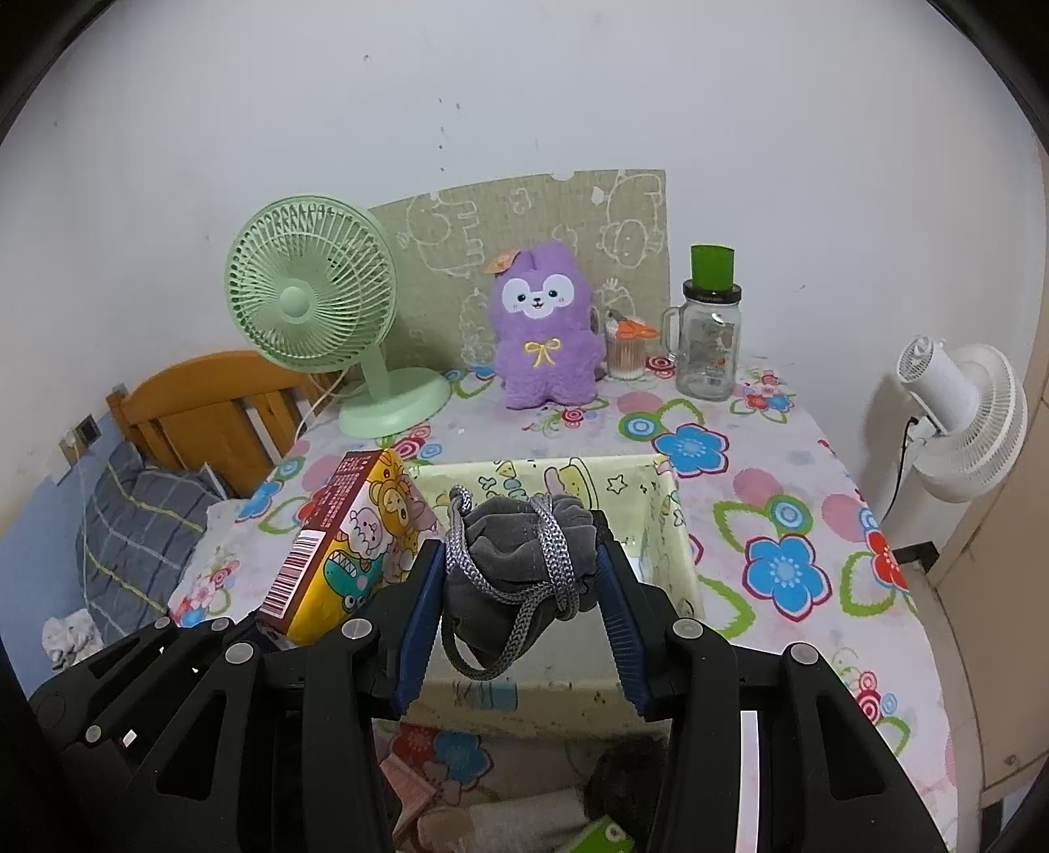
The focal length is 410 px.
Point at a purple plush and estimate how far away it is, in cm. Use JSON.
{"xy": [548, 353], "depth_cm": 46.8}
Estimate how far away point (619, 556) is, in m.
0.107
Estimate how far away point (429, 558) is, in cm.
10.6
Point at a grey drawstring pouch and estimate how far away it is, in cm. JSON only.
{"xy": [518, 561], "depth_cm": 11.3}
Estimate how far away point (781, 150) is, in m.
0.359
